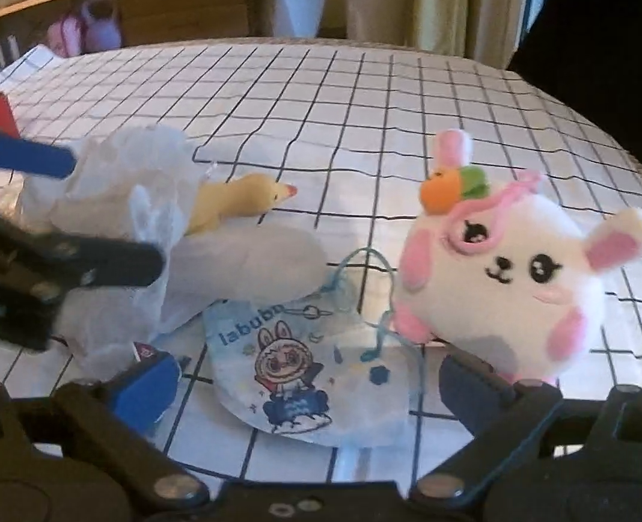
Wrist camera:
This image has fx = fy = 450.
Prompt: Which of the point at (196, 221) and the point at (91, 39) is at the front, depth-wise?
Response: the point at (196, 221)

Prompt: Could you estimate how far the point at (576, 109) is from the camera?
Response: about 50.8 centimetres

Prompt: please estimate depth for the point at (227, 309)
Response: about 24.2 centimetres

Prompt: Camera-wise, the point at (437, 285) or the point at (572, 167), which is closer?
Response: the point at (437, 285)

